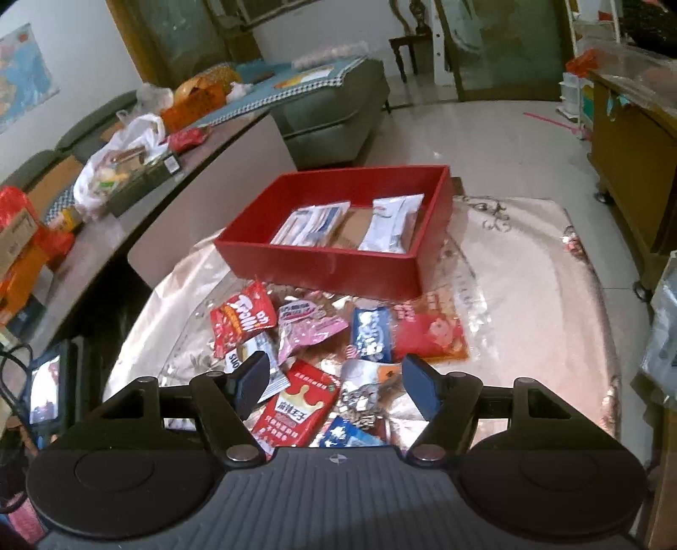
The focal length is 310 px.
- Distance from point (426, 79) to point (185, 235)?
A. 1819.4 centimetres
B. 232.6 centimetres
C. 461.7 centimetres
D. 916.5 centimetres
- B
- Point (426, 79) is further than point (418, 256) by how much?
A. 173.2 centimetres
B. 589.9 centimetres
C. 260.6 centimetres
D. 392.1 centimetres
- A
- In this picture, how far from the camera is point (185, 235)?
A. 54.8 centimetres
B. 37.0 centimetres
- A
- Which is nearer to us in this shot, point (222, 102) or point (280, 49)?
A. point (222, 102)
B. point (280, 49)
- A
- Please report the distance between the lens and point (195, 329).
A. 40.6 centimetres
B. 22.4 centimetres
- A
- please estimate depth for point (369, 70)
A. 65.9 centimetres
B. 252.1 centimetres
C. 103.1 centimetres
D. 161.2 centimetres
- C
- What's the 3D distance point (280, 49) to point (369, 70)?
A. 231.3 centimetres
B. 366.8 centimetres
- A
